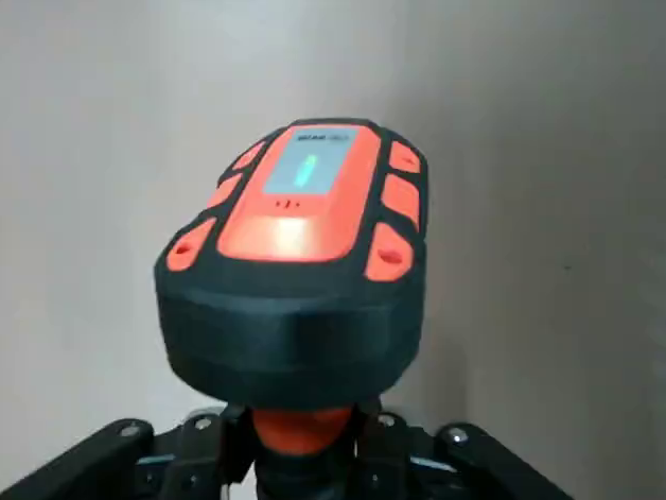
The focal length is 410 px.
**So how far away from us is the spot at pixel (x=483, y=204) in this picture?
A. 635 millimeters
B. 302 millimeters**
B

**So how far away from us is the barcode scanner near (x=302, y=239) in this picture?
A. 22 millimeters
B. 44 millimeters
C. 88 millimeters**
C

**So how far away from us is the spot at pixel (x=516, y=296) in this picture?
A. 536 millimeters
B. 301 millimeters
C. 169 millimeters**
B

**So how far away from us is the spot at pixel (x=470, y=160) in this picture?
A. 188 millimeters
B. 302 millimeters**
B

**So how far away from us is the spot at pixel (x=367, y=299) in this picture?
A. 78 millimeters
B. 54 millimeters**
A

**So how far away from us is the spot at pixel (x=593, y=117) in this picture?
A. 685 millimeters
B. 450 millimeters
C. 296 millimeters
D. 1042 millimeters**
C

